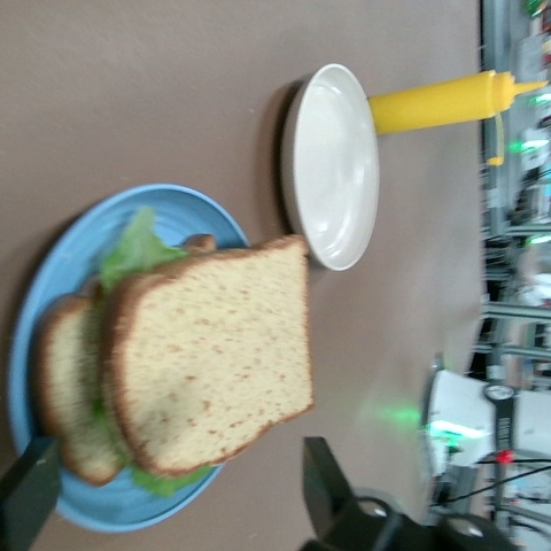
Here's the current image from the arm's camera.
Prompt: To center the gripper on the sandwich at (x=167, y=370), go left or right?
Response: For the sandwich at (x=167, y=370), it's left.

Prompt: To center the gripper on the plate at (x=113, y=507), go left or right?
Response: For the plate at (x=113, y=507), it's left.

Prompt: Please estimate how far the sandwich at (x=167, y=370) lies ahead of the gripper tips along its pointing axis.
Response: Something like 5.7 centimeters.

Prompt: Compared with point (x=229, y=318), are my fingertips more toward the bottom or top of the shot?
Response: The fingertips are nearer the bottom of the shot than point (x=229, y=318).

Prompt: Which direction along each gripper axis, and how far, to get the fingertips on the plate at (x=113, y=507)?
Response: You'd move 4.6 centimeters to the left, 7.6 centimeters down and 8.3 centimeters forward.

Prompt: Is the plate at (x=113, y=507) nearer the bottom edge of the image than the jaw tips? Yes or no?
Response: Yes.

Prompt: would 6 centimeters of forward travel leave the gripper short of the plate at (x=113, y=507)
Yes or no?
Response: yes

